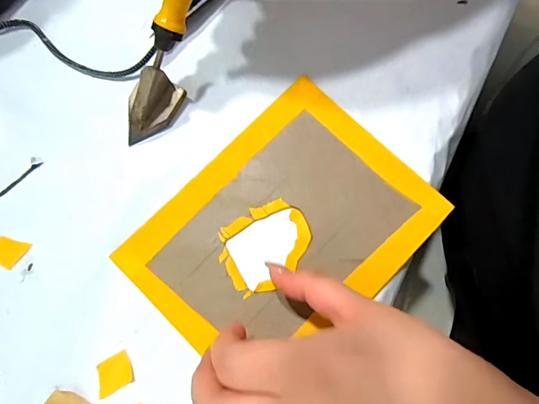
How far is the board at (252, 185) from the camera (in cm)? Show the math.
Edges: (180, 334), (382, 143)
True size ≈ 19.5 cm
Apparent size = √((382 − 180)² + (334 − 143)²) = 278 px
Focal length ≈ 400 px
Distance from the camera = focal length × true size / apparent size = 400 × 19.5 / 278 = 28.1 cm
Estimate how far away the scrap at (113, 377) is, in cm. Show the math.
Edges: (125, 350), (99, 398)
True size ≈ 3.6 cm
Apparent size = √((125 − 99)² + (398 − 350)²) = 55 px
Distance from the camera = focal length × true size / apparent size = 400 × 3.6 / 55 = 26.2 cm
